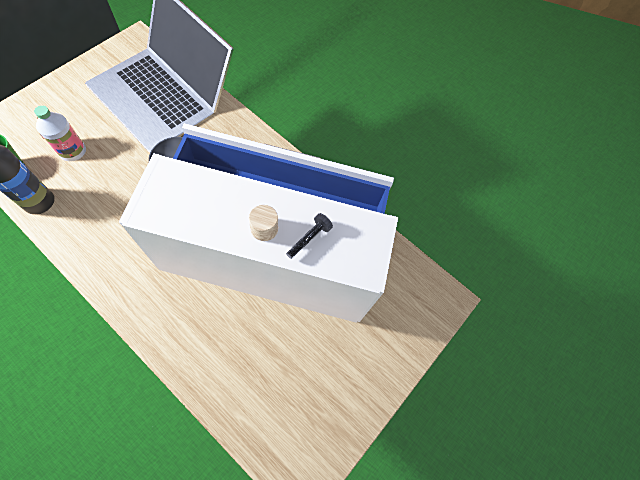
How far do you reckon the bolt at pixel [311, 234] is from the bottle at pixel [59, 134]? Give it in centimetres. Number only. 70.7
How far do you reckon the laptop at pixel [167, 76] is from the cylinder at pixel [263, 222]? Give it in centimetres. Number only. 74.5
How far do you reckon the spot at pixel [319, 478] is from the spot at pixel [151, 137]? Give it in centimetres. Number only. 94.3
